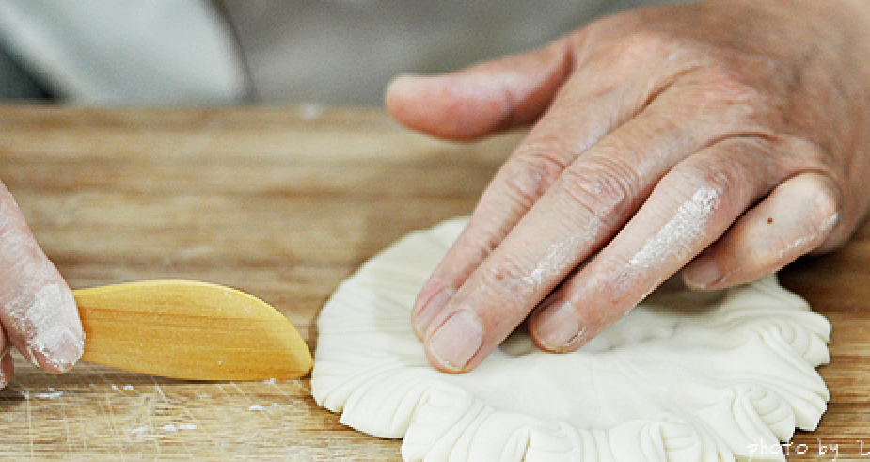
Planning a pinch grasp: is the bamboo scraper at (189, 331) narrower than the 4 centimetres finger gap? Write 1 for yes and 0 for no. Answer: 1
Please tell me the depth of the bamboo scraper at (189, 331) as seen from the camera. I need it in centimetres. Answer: Roughly 29.3 centimetres.
